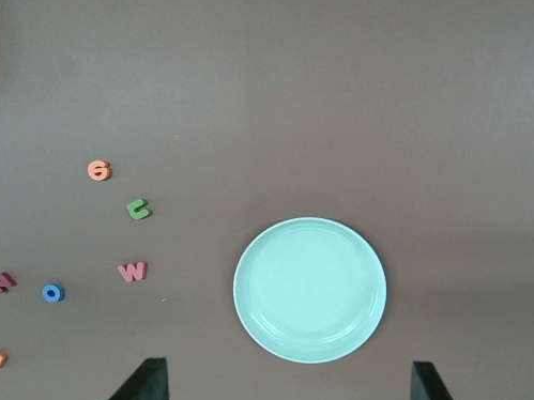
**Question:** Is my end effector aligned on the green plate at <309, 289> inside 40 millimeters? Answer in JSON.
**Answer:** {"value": false}

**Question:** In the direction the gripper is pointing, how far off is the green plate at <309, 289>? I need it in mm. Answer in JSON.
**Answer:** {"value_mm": 384}

